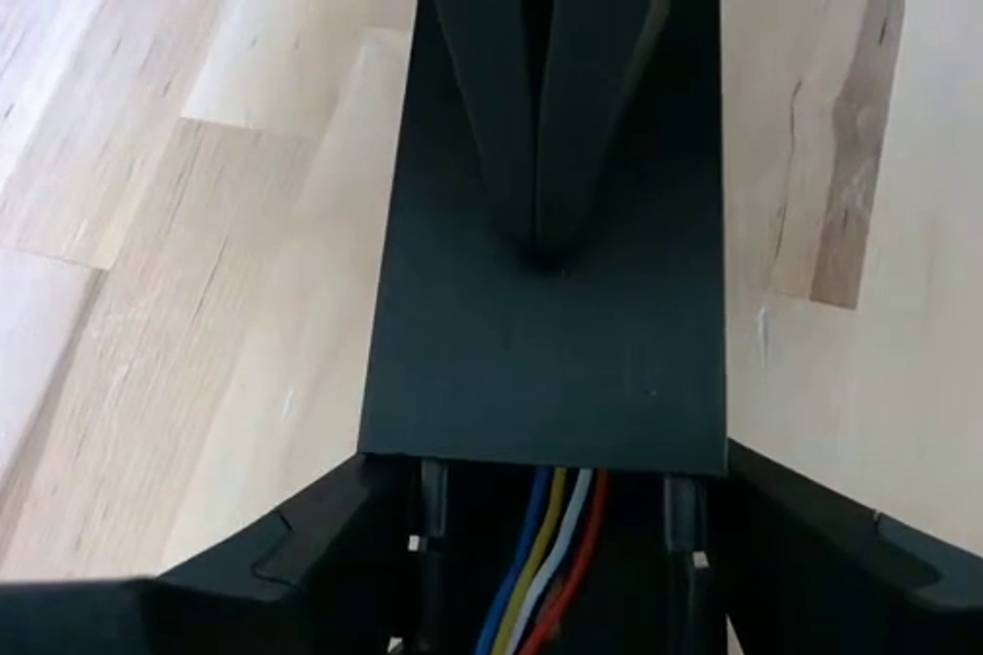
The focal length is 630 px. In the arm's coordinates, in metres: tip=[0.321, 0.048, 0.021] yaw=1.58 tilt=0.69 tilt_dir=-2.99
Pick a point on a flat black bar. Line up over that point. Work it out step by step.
Flat black bar: pixel (547, 351)
Going straight down, the gripper lands at: (563, 467)
Offset right in the image: about -0.001 m
Offset up in the image: about 0.012 m
Image right, in the arm's axes = (cos(yaw), sin(yaw)) = (cos(1.58), sin(1.58)) = (-0.009, 1.000)
Image up, in the arm's axes = (-sin(yaw), cos(yaw)) = (-1.000, -0.009)
Move = offset right * image right + offset up * image up = -0.001 * (-0.009, 1.000) + 0.012 * (-1.000, -0.009) = (-0.012, -0.001) m
Goal = tip + move = (0.321, 0.048) + (-0.012, -0.001) = (0.309, 0.047) m
Distance to move = sqrt((-0.012)^2 + (-0.001)^2) = 0.012 m
Lined up before the move (within 0.02 m)? 0.012 < 0.02, so yes
